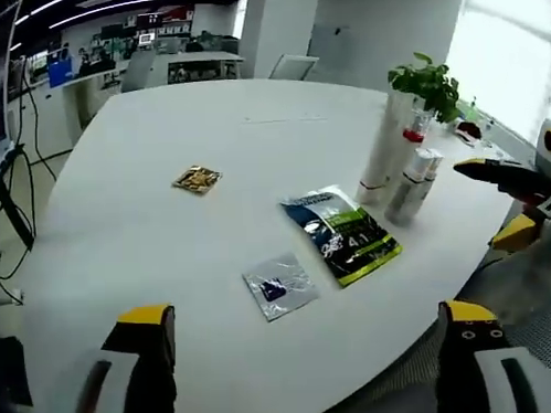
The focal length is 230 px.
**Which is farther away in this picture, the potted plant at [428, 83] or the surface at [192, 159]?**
the potted plant at [428, 83]

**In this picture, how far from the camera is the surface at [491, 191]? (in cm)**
49.3 cm

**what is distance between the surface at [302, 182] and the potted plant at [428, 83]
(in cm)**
85.9 cm

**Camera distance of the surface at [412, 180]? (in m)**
0.281 m

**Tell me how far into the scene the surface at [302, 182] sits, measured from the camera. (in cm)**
39.3 cm

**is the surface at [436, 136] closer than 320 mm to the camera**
no

